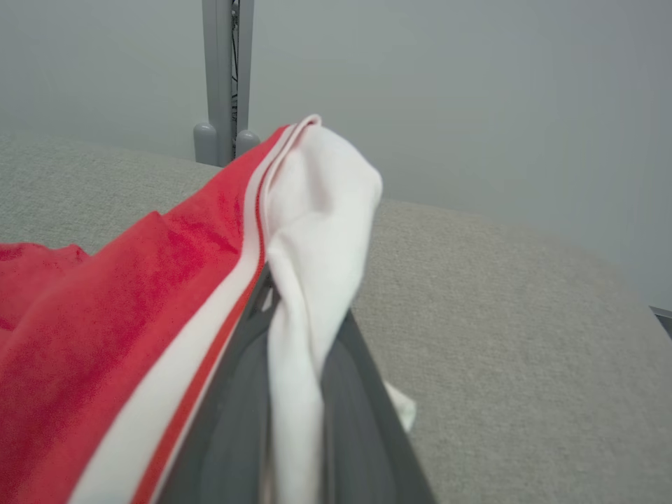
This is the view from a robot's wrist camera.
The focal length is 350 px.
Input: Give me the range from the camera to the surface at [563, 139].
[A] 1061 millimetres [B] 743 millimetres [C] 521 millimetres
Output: [C]
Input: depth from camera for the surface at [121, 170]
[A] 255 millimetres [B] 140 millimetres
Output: [A]
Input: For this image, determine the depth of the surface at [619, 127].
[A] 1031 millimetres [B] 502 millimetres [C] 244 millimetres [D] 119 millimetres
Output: [B]
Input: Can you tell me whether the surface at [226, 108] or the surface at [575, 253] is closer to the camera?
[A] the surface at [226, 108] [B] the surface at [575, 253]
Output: [B]
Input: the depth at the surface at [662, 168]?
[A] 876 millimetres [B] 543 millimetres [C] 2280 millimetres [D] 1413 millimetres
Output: [B]
